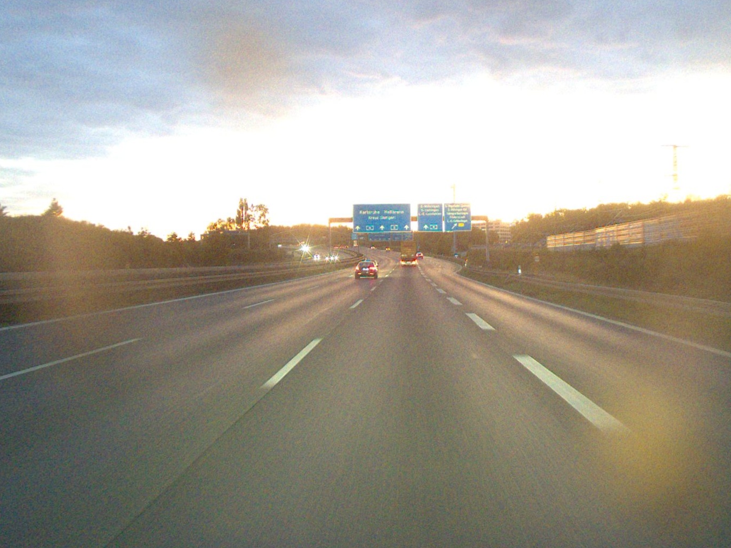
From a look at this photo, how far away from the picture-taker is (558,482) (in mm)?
6010

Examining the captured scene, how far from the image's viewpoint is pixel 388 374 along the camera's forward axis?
1170 cm

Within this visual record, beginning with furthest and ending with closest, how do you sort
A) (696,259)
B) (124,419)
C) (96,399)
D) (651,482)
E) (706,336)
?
(696,259), (706,336), (96,399), (124,419), (651,482)

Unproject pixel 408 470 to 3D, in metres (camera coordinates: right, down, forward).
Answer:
(0.31, 1.37, 6.35)

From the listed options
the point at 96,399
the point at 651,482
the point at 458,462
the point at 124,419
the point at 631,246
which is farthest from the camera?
the point at 631,246

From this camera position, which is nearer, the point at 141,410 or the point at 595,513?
the point at 595,513

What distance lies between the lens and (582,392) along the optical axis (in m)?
10.1

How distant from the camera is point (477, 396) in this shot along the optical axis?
386 inches

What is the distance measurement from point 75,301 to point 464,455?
74.5ft

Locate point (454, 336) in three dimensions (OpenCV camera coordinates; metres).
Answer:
(1.84, 1.22, 17.77)

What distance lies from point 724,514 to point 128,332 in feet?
49.8

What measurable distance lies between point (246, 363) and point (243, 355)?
1257mm

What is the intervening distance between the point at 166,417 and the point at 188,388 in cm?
201

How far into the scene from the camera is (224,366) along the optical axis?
13.0 metres

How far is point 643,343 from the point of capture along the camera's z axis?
16.4 meters

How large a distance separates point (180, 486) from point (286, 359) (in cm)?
773

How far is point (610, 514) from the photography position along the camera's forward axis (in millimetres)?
5278

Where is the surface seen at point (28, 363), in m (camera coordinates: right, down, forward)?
(-4.88, 1.24, 13.04)

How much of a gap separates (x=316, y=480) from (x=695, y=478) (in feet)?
8.71

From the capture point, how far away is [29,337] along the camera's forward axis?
17265mm

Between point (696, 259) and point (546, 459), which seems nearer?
point (546, 459)

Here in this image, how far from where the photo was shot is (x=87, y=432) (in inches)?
312

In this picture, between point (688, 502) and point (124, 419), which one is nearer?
point (688, 502)
